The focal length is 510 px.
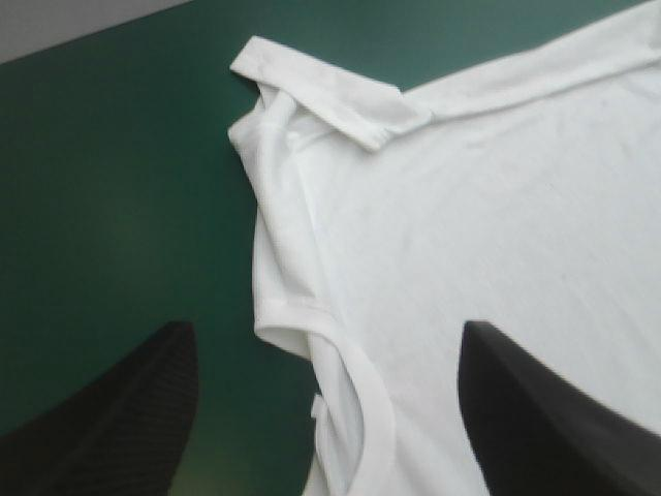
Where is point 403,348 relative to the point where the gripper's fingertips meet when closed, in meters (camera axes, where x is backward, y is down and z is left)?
(-0.279, 0.067, -0.058)

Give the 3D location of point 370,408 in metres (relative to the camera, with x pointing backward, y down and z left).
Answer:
(-0.390, 0.142, -0.033)

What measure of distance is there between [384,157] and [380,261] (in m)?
0.099

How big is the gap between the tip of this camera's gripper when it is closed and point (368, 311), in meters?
0.299

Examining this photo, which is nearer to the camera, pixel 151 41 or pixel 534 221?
pixel 534 221

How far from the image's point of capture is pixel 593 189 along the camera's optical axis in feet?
1.396

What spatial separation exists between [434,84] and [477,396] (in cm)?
41.3

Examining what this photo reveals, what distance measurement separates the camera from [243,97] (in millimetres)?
502

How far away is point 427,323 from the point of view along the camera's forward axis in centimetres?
40.2

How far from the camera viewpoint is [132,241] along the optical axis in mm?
466

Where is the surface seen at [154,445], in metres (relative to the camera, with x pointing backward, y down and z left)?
(-0.095, 0.041, 0.032)

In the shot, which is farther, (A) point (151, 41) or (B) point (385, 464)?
(A) point (151, 41)

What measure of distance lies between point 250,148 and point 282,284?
0.420 ft

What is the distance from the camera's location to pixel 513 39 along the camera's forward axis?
18.98 inches

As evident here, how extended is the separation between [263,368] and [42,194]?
0.911 feet

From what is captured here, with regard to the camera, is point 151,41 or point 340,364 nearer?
point 340,364

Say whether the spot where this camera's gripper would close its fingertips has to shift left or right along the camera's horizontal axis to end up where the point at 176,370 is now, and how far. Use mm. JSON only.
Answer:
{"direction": "left", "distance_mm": 32}

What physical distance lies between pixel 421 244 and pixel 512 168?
103 mm

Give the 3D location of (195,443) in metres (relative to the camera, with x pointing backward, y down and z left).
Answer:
(-0.399, 0.172, 0.101)

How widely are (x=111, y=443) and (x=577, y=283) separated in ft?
1.306

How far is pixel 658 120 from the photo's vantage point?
1.432ft

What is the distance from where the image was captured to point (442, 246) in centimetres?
42.5

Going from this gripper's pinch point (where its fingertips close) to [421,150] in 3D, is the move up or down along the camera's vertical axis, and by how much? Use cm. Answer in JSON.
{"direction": "up", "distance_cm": 9.6}

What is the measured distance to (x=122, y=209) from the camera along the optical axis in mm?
479

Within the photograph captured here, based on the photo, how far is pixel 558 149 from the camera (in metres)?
0.441
